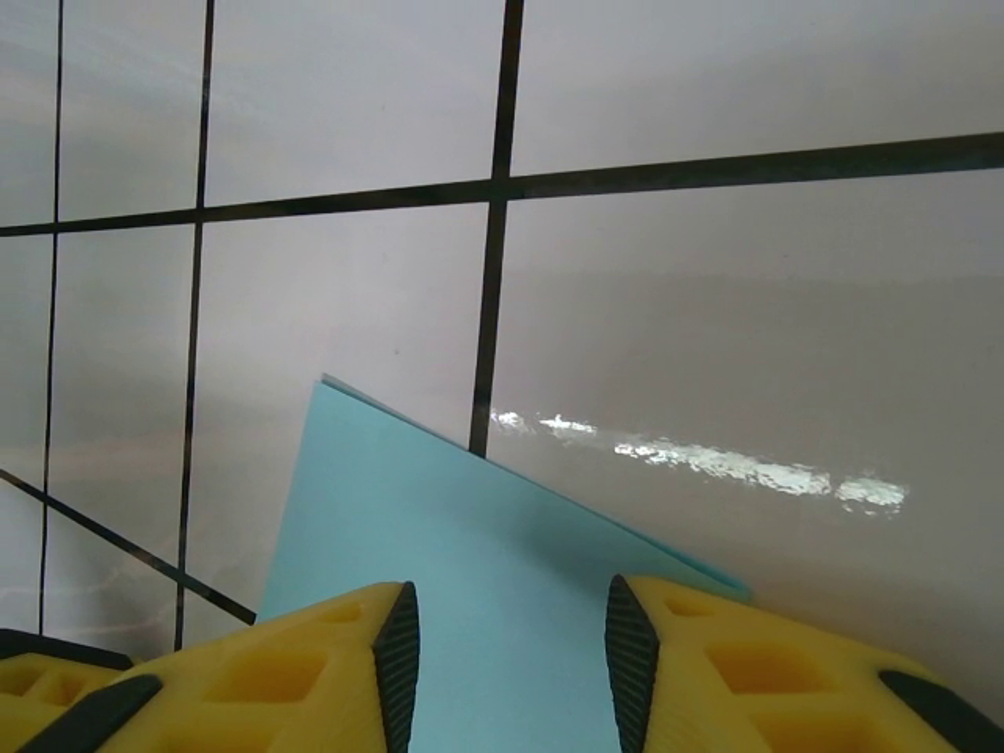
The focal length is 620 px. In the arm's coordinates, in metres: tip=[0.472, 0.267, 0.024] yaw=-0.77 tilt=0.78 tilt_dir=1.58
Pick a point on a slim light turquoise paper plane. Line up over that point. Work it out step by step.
Slim light turquoise paper plane: at (510, 563)
Going straight down, the gripper lands at: (552, 595)
Offset right in the picture ≈ -0.008 m
Offset up in the picture ≈ 0.004 m
Picture right, in the arm's axes = (cos(yaw), sin(yaw)) = (cos(-0.77), sin(-0.77)) = (0.718, -0.696)
Picture up, in the arm's axes = (-sin(yaw), cos(yaw)) = (0.696, 0.718)
Move = offset right · picture right + offset up · picture up = -0.008 · (0.718, -0.696) + 0.004 · (0.696, 0.718) = (-0.003, 0.008) m
Goal = tip + move = (0.472, 0.267) + (-0.003, 0.008) = (0.469, 0.275) m
Length of the move = √((-0.003)² + 0.008²) = 0.009 m
Lined up before moving (within 0.02 m)? 0.009 < 0.02, so yes
